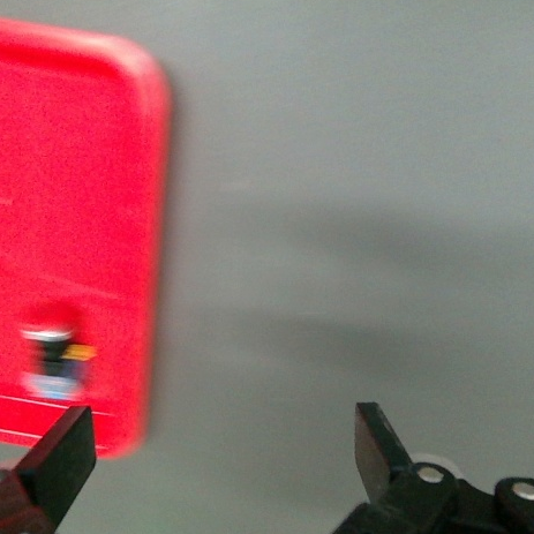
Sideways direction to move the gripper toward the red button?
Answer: Left
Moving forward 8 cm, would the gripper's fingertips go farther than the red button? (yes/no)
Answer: No
